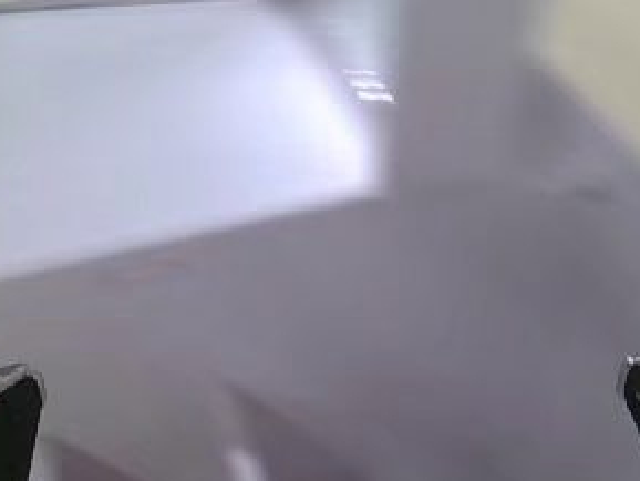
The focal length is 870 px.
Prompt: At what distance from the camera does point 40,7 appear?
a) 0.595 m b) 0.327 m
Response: b

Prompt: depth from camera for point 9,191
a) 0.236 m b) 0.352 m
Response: a

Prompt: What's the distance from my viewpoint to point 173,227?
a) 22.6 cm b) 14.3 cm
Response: a

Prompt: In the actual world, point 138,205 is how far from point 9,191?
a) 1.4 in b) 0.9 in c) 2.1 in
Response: a

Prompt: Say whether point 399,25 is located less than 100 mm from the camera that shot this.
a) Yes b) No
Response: b

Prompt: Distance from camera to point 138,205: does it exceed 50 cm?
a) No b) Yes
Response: a

